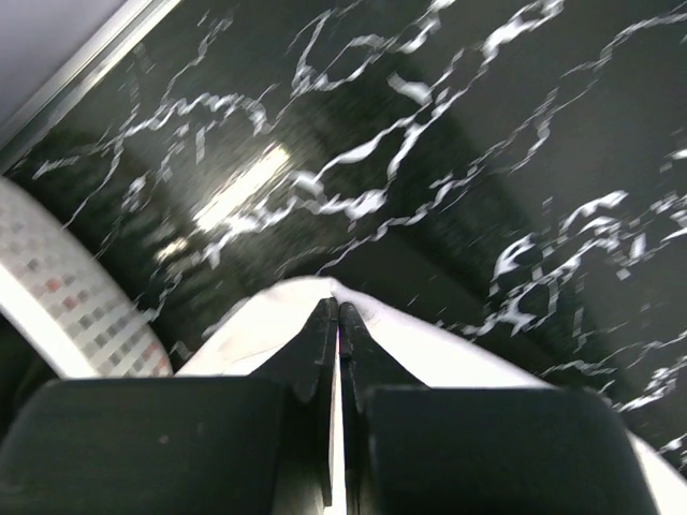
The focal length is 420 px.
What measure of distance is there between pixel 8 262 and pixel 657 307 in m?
0.335

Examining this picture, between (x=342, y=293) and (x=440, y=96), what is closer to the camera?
(x=440, y=96)

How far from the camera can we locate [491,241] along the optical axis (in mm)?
237

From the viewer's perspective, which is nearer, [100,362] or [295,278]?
[100,362]

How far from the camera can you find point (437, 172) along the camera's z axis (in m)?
0.229

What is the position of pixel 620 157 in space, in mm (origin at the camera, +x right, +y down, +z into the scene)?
(148, -56, 222)

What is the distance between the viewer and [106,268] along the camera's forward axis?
0.254 metres

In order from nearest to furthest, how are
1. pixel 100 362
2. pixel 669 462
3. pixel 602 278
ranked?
pixel 100 362, pixel 602 278, pixel 669 462

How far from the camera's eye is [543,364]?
0.835 ft

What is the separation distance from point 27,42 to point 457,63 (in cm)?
21.8

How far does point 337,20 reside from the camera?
0.697 ft

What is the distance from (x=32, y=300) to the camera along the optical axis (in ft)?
0.563

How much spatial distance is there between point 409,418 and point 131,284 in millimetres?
257

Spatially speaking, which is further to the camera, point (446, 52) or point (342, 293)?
point (342, 293)

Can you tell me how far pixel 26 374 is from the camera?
0.628ft

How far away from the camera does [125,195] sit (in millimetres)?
242

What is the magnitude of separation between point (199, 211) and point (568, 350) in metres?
0.235

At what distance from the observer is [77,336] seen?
0.191 meters

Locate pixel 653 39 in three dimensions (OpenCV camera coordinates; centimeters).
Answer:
(15.4, -11.1, 20.7)

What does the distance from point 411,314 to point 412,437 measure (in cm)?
21.7

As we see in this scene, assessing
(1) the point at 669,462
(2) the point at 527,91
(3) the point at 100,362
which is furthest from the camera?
(1) the point at 669,462

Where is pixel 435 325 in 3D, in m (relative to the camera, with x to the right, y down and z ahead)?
(0.054, 0.039, 0.252)

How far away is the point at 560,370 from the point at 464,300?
77 millimetres
